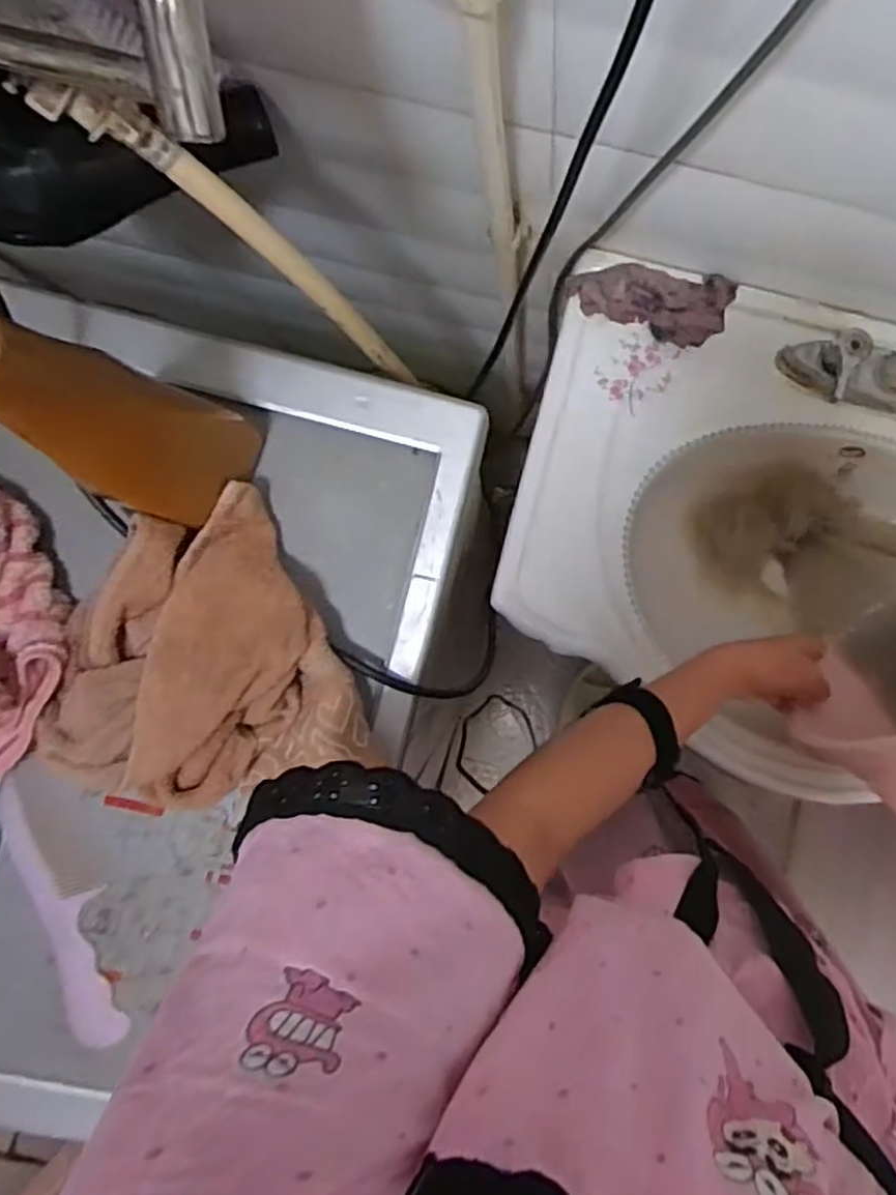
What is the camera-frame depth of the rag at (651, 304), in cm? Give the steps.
Opposite edges: (565, 290), (726, 313)
True size parallel to the image plane: about 14.6 cm
Size in the image = sqrt((726 - 565)^2 + (313 - 290)^2) = 163 px
Focal length: about 720 px
Depth = focal length * true size / size in the image = 720 * 14.6 / 163 = 64.5 cm
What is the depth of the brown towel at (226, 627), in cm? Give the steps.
Opposite edges: (36, 756), (352, 673)
True size parallel to the image plane: about 21.4 cm
Size in the image = sqrt((352 - 36)^2 + (756 - 673)^2) = 327 px
Depth = focal length * true size / size in the image = 720 * 21.4 / 327 = 47.1 cm
